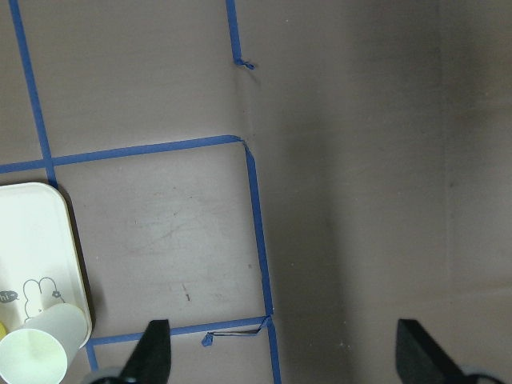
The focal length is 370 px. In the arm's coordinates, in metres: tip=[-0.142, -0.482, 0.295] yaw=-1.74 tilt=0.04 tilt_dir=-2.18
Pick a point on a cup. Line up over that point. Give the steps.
Cup: pixel (38, 352)
Spot straight below the gripper: (261, 208)
Offset right in the image ≈ -0.276 m
Offset up in the image ≈ -0.168 m
Image right, in the arm's axes = (cos(yaw), sin(yaw)) = (cos(-1.74), sin(-1.74)) = (-0.168, -0.986)
Image up, in the arm's axes = (-sin(yaw), cos(yaw)) = (0.986, -0.168)
Move = offset right × image right + offset up × image up = -0.276 × (-0.168, -0.986) + (-0.168) × (0.986, -0.168) = (-0.119, 0.300) m
New position = tip + move = (-0.142, -0.482) + (-0.119, 0.300) = (-0.261, -0.182) m
Length of the move = √((-0.119)² + 0.300²) = 0.323 m
Already lined up (within 0.02 m)? 0.323 ≥ 0.02, so no
